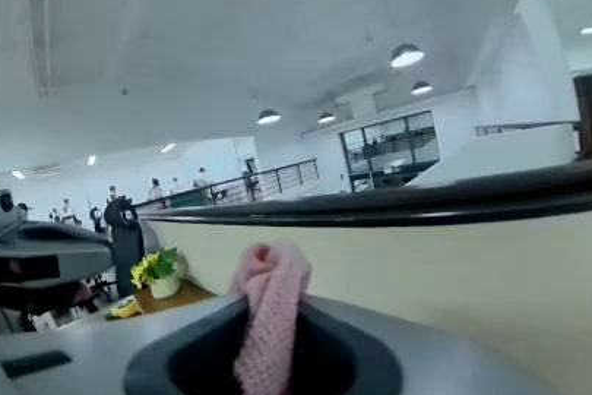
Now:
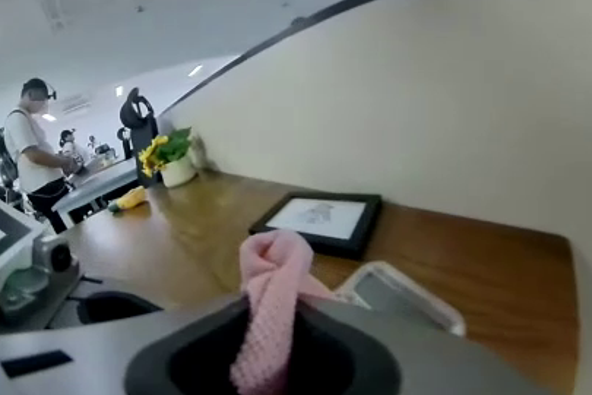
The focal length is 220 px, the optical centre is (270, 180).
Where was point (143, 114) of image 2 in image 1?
[129, 221]
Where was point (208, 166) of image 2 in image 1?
[190, 279]
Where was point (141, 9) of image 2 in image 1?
[124, 92]
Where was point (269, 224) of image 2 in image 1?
hidden
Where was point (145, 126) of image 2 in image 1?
[130, 231]
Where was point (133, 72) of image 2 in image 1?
[109, 149]
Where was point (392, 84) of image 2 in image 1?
[322, 275]
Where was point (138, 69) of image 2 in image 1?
[113, 147]
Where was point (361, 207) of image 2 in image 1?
hidden
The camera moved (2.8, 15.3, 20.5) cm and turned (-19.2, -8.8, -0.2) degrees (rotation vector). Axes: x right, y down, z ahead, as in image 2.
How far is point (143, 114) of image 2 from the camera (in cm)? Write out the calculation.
In image 1: (129, 221)
Lens distortion: too large to triangulate
Depth by eye ≈ 99.8 cm
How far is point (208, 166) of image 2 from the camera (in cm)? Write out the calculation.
In image 1: (190, 279)
Lens distortion: too large to triangulate
Depth by eye ≈ 75.9 cm
